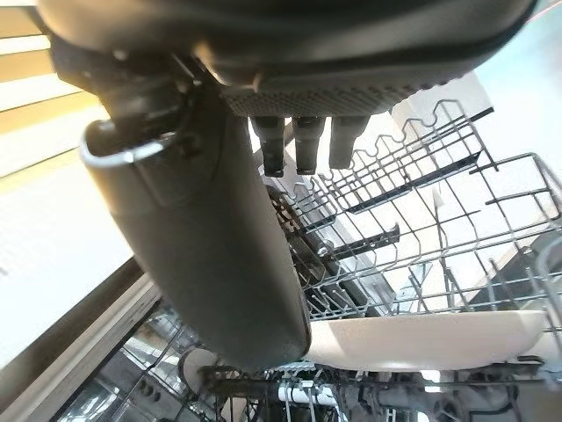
closest between the spot at <313, 170> and the spot at <302, 96> - The spot at <302, 96>.
closest between the spot at <472, 383> and the spot at <32, 409> - The spot at <32, 409>.
closest between the spot at <300, 112> and the spot at <386, 38> - The spot at <386, 38>.
the spot at <200, 253> camera depth - 63 millimetres.
measured distance the spot at <200, 253> to the spot at <32, 409> - 205 millimetres.
distance between the spot at <300, 112> and the spot at <386, 38> - 35 millimetres.
Distance (the spot at <313, 170>, the spot at <302, 96>) - 98 millimetres.
